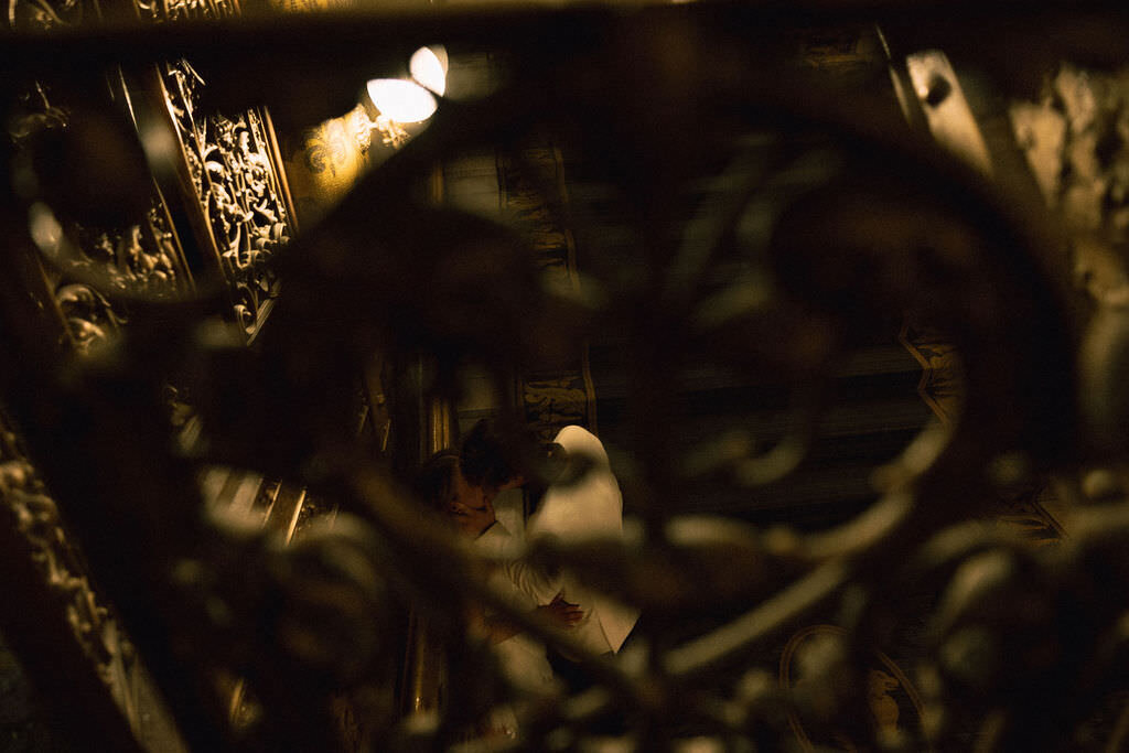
Give the depth of the wall sconce relative to the camera. Measure in meters. Tell me briefly.
It's roughly 2.45 m from the lens.
